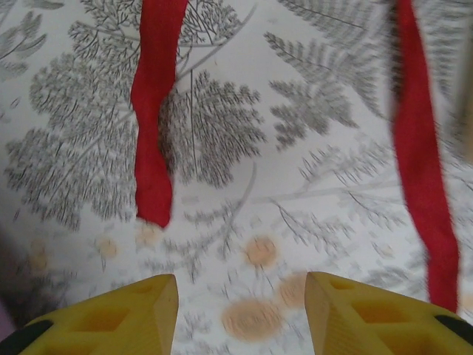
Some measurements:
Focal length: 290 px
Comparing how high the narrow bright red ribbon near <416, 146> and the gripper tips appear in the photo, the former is higher.
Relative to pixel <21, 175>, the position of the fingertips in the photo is lower.
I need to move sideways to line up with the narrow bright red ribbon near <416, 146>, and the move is 0.088 m to the right.
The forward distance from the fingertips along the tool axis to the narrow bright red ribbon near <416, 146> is 0.066 m.
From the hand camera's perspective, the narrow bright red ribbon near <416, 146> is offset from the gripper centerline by 0.025 m up.
